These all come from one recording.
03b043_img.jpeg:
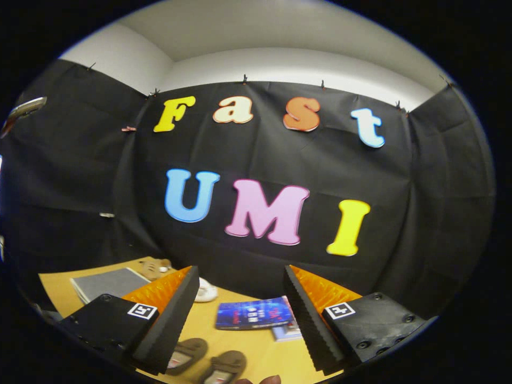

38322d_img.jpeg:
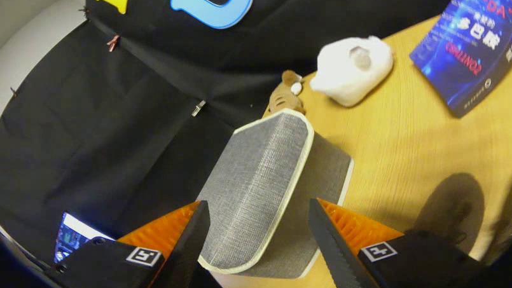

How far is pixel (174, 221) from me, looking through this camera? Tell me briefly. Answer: The z-distance from the camera to pixel (174, 221) is 11.2 cm.
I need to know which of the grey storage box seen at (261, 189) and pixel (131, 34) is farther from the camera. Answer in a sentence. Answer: Of the grey storage box seen at (261, 189) and pixel (131, 34), the one sitting further away is pixel (131, 34).
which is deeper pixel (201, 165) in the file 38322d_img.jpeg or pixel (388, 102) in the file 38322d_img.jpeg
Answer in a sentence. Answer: Of pixel (201, 165) in the file 38322d_img.jpeg and pixel (388, 102) in the file 38322d_img.jpeg, the camera is farther from pixel (201, 165) in the file 38322d_img.jpeg.
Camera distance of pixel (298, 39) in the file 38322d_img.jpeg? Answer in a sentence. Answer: The distance from the camera to pixel (298, 39) in the file 38322d_img.jpeg is 61.8 cm.
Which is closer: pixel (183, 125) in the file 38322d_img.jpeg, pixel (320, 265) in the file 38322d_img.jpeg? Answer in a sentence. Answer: Of pixel (183, 125) in the file 38322d_img.jpeg and pixel (320, 265) in the file 38322d_img.jpeg, the shallower in depth is pixel (320, 265) in the file 38322d_img.jpeg.
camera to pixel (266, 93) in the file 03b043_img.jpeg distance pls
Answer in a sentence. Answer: Along the camera's viewing axis, pixel (266, 93) in the file 03b043_img.jpeg is 90.4 cm out.
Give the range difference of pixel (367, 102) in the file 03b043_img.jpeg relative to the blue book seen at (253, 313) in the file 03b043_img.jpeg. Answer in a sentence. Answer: Pixel (367, 102) in the file 03b043_img.jpeg is more remote from the camera than the blue book seen at (253, 313) in the file 03b043_img.jpeg by 28.4 cm.
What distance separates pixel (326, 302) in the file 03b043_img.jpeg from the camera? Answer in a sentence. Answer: The distance from the camera to pixel (326, 302) in the file 03b043_img.jpeg comes out to 7.6 cm.
